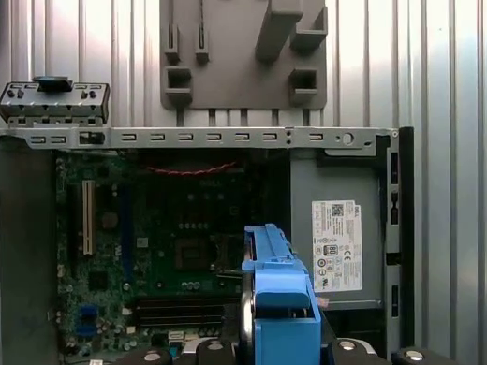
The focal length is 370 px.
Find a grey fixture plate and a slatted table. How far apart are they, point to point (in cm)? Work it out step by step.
Grey fixture plate: at (241, 36), depth ≈ 45.9 cm
Slatted table: at (458, 92), depth ≈ 48.9 cm
Gap in the image plane ≈ 29.5 cm
Depth gap = 48.9 - 45.9 = 3.0 cm
Total distance = √(gap in the image plane² + depth gap²) = √(29.5² + 3.0²) = 29.7 cm
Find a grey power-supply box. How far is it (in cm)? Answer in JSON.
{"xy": [338, 242], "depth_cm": 31.5}
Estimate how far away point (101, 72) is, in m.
0.454
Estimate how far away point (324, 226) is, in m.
0.314
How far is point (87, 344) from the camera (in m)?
0.436
